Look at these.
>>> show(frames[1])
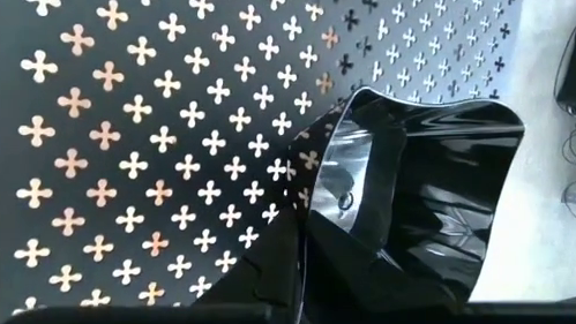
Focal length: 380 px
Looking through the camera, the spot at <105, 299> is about 105 millimeters away.
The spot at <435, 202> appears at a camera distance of 159 millimeters.
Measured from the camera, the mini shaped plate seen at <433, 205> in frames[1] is 160 millimeters away.
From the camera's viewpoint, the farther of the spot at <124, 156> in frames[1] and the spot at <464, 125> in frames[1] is the spot at <464, 125> in frames[1].
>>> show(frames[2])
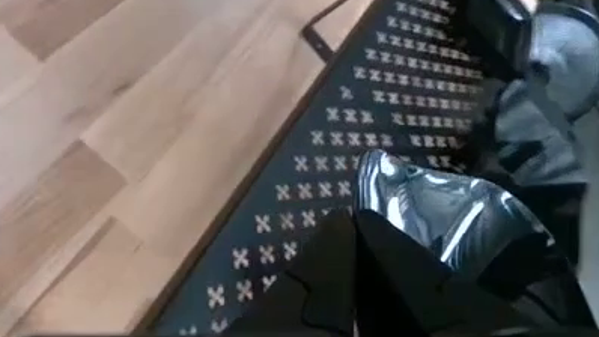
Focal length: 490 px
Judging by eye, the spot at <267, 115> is 373 millimeters from the camera.
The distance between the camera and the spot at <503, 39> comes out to 297 millimeters.
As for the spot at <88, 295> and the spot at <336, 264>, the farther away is the spot at <88, 295>.
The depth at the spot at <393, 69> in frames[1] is 153 millimeters.
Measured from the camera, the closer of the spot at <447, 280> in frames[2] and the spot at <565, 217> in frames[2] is the spot at <447, 280> in frames[2].
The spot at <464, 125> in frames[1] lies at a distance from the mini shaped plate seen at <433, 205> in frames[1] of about 36 millimeters.
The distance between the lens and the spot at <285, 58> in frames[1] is 125 millimeters.
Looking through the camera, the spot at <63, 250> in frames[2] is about 267 millimeters away.
